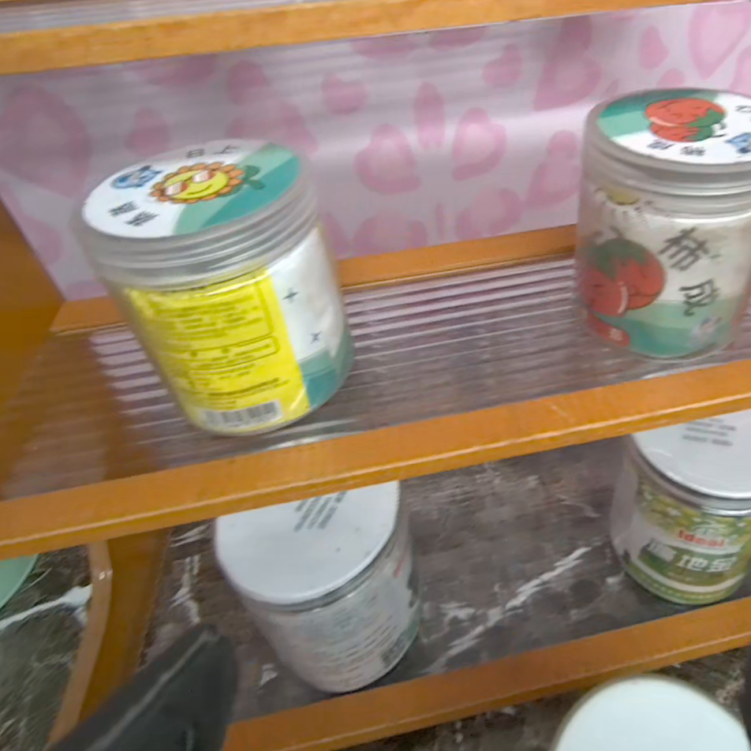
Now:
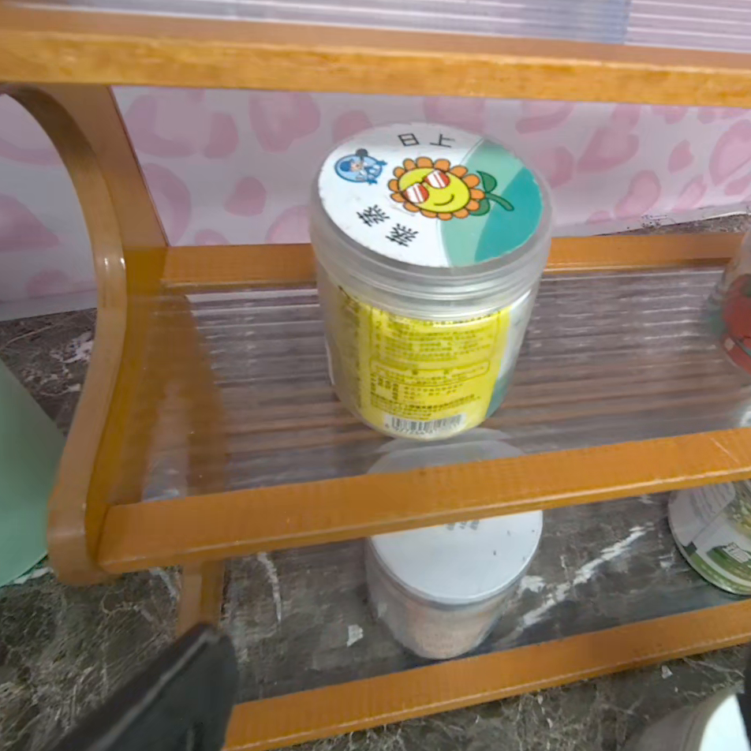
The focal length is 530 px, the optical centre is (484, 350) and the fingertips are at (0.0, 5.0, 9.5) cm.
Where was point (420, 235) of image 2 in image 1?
[159, 216]
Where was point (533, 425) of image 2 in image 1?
[361, 411]
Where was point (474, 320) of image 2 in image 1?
[219, 288]
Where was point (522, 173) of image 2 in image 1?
[289, 161]
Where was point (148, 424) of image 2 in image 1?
[9, 451]
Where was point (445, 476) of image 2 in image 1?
[253, 462]
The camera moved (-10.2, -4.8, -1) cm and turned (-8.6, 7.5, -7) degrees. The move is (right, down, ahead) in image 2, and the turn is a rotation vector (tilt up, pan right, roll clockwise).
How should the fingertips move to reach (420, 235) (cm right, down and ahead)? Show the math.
Same point in image 1: (159, 216)
Lens distortion: small
Without the rotation = (159, 216) rotated by (8.6, -7.5, 7) degrees = (58, 58)
Disparity in x = 58 - 420 = -362 px
Pixels from centre = 58 - 484 = -426 px
Depth = (focal length * move right - pixels from centre * move ahead) / disparity = (530 * (-10.2) - (-426) * (-1)) / (-362) = (-5406 - 426) / (-362) = -5832 / (-362) = 16.1 cm
Right of the camera: about -1.9 cm
Down from the camera: about -3.3 cm
From the fingertips = (right, down, depth) - fingertips = (-1.9, -3.3, 16.1) - (0.0, 5.0, 9.5) = (-1.9, -8.3, 6.6) cm
Between the fingers? no
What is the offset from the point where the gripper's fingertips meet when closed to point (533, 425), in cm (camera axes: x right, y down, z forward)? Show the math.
Same point in image 1: (361, 411)
Lens distortion: small
Without the rotation = (361, 411) rotated by (8.6, -7.5, 7) degrees = (284, 312)
Disparity in x = 284 - 533 = -249 px
Pixels from centre = 284 - 484 = -200 px
Depth = (focal length * move right - pixels from centre * move ahead) / disparity = (530 * (-10.2) - (-200) * (-1)) / (-249) = (-5406 - 200) / (-249) = -5606 / (-249) = 22.5 cm
Right of the camera: about 2.1 cm
Down from the camera: about 3.0 cm
From the fingertips = (right, down, depth) - fingertips = (2.1, 3.0, 22.5) - (0.0, 5.0, 9.5) = (2.1, -2.0, 13.0) cm
Between the fingers? no
